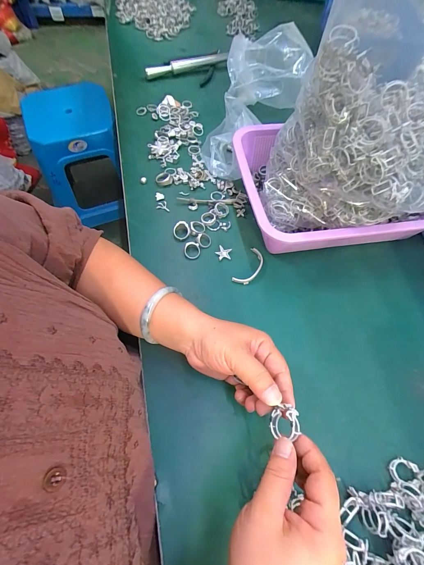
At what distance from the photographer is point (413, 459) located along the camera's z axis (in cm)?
30.5

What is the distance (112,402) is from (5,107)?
1.564 meters

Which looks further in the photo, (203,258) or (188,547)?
(203,258)

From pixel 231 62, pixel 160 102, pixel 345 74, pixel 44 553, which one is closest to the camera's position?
pixel 44 553

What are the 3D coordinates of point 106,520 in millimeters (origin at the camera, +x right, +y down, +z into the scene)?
(-71, 160, 186)

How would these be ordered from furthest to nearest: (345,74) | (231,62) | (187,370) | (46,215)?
(231,62) > (187,370) > (46,215) > (345,74)

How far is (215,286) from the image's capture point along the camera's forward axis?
0.385 m

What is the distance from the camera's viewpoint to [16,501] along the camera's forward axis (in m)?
0.157

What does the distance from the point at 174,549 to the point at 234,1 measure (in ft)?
3.573

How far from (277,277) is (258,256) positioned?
0.141 ft

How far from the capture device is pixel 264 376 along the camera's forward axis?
23.9cm

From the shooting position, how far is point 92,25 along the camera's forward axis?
175.4 cm

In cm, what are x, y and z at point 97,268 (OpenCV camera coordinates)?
(-13.1, -1.6, 31.6)

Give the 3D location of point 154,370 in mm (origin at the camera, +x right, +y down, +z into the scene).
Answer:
(-68, 104, 325)

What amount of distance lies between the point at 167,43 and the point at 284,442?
0.830 metres

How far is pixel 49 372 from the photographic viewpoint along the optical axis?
19.0 cm

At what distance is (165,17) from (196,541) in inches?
38.67

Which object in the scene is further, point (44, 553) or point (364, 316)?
point (364, 316)

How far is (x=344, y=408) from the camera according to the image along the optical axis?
0.327 meters

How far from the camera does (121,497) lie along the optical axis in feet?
0.675

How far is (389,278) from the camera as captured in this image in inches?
16.45

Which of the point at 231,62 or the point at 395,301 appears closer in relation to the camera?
the point at 395,301

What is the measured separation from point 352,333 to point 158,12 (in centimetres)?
84.5
